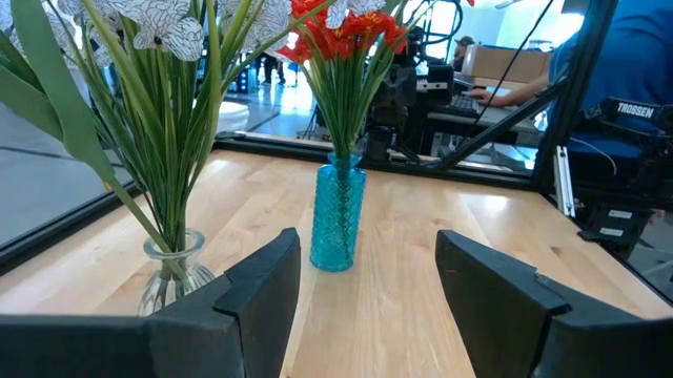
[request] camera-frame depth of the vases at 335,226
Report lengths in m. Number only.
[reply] 0.369
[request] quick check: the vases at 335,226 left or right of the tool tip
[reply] left
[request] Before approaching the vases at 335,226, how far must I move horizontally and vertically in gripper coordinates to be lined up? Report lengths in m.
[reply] 0.015 to the left, 0.105 down
